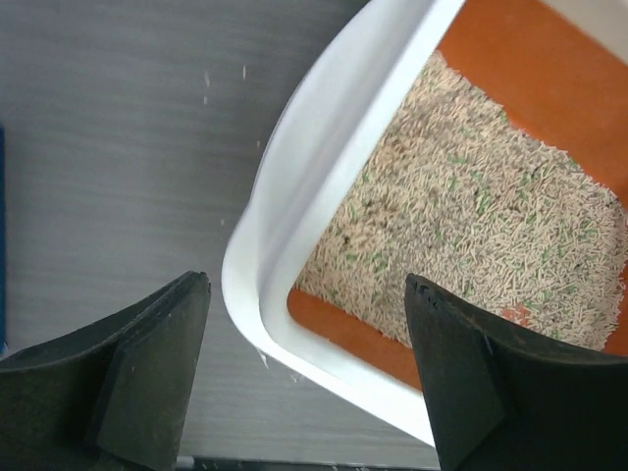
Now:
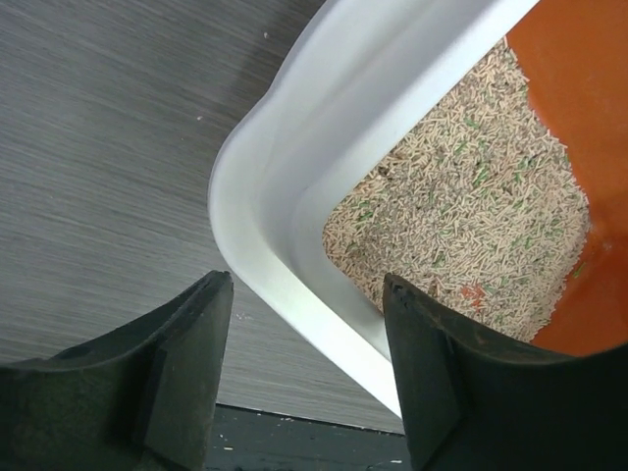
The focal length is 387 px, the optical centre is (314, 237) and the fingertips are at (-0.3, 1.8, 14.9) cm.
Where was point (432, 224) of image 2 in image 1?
[448, 258]
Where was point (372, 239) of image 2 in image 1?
[393, 286]
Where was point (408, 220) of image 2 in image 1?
[423, 260]
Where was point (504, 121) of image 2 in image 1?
[492, 147]
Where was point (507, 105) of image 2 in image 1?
[489, 133]
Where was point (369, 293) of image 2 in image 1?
[404, 336]
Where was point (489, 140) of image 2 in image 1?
[481, 169]
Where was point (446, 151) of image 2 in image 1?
[440, 190]
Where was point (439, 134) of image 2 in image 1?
[427, 179]
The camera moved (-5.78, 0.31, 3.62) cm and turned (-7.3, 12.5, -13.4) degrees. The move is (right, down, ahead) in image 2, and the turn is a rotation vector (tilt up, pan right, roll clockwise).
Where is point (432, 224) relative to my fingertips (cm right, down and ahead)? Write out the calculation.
Match in image 1: (448, 258)
Lens distortion: small
Without the rotation = (448, 258) rotated by (7.3, -12.5, 13.4) degrees = (357, 228)
Shift in x = 357 - 432 = -75 px
Pixels from centre = 357 - 314 = 43 px
Depth = (focal length * move right - pixels from centre * move ahead) / shift = (387 * (-5.78) - 43 * 3.62) / (-75) = (-2236.86 - 155.66) / (-75) = -2392.52 / (-75) = 31.9 cm
Right of the camera = (x - centre x) * depth / focal length = (432 - 314) * 31.9 / 387 = 9.7 cm
Down from the camera = (y - centre y) * depth / focal length = (224 - 237) * 31.9 / 387 = -1.1 cm
From the fingertips = (right, down, depth) - fingertips = (9.7, -1.1, 31.9) - (-0.3, 1.8, 14.9) = (10.0, -2.9, 17.0) cm
Would the fingertips close on that exact spot? no
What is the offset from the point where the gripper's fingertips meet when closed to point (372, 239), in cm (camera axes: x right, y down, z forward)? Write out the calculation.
Match in image 1: (393, 286)
Lens distortion: small
Without the rotation = (393, 286) rotated by (7.3, -12.5, 13.4) degrees = (300, 243)
Shift in x = 300 - 372 = -72 px
Pixels from centre = 300 - 314 = -14 px
Depth = (focal length * move right - pixels from centre * move ahead) / shift = (387 * (-5.78) - (-14) * 3.62) / (-72) = (-2236.86 - (-50.68)) / (-72) = -2186.18 / (-72) = 30.4 cm
Right of the camera = (x - centre x) * depth / focal length = (372 - 314) * 30.4 / 387 = 4.6 cm
Down from the camera = (y - centre y) * depth / focal length = (239 - 237) * 30.4 / 387 = 0.2 cm
From the fingertips = (right, down, depth) - fingertips = (4.6, 0.2, 30.4) - (-0.3, 1.8, 14.9) = (4.9, -1.6, 15.5) cm
Would the fingertips close on that exact spot? no
